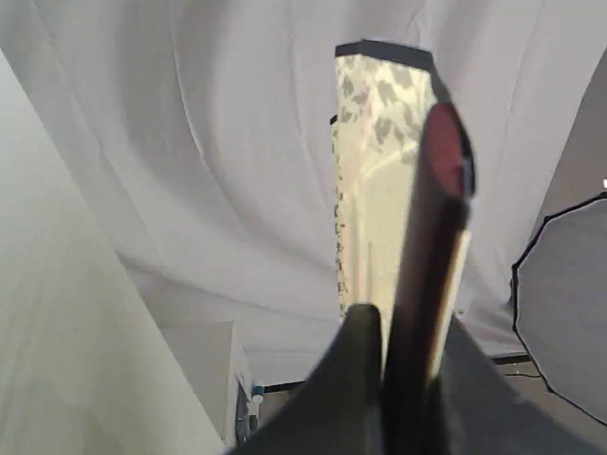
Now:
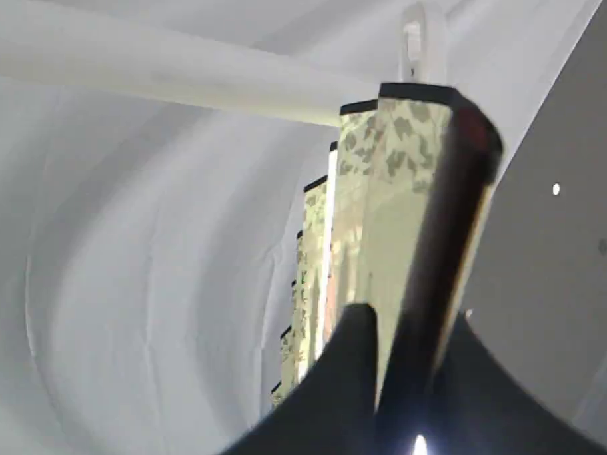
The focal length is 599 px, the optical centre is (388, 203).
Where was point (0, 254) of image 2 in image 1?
[148, 51]
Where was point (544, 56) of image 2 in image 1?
out of view
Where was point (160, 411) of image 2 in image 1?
[324, 196]
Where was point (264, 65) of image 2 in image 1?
out of view
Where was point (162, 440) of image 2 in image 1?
[329, 223]
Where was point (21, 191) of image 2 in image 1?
out of view
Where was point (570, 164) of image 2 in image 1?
out of view
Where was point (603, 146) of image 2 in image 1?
out of view
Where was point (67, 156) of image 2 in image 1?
out of view
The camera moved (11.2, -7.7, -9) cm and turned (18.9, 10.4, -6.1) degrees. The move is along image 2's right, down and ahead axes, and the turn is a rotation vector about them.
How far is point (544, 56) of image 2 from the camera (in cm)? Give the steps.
Match in image 1: out of view, so can't triangulate
Depth by eye ≈ 134.0 cm
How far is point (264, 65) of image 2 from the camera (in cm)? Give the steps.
Match in image 1: out of view, so can't triangulate
Depth by eye ≈ 23.8 cm
